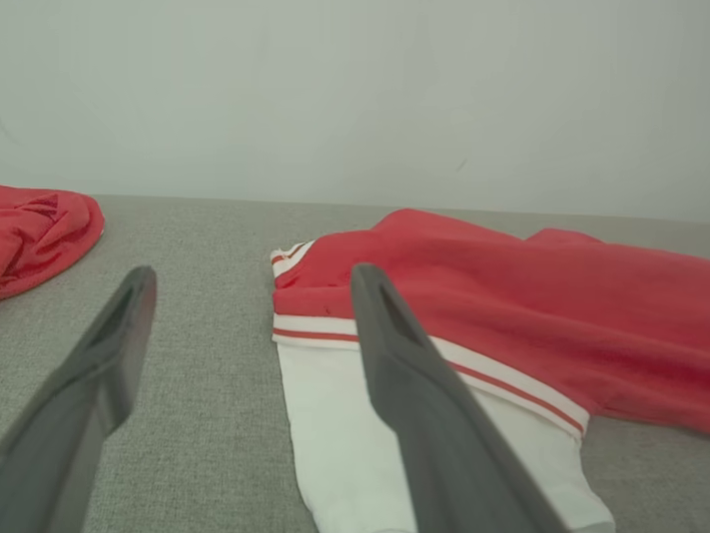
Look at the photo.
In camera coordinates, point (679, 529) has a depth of 0.232 metres.
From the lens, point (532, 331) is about 0.269 metres away.
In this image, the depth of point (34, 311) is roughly 0.270 metres.
